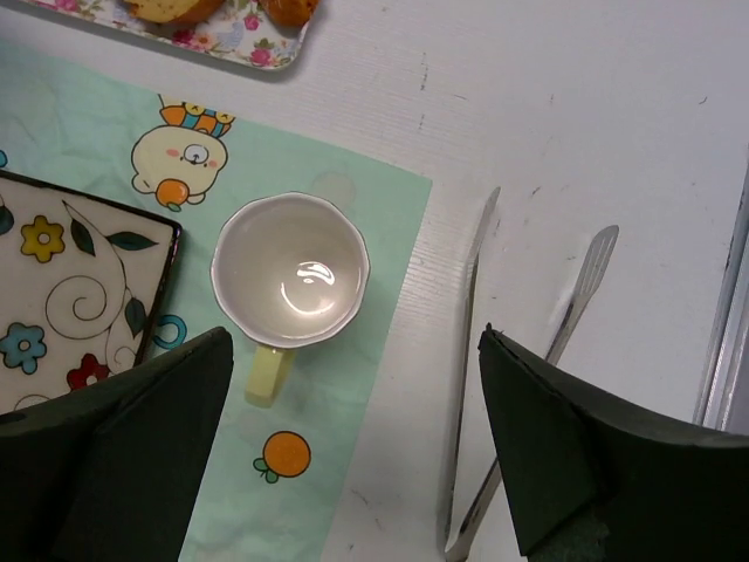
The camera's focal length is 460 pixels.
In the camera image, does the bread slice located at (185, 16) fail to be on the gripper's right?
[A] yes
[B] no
[A]
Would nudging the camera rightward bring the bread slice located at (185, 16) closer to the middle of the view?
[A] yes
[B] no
[B]
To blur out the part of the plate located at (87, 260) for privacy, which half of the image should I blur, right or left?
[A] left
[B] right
[A]
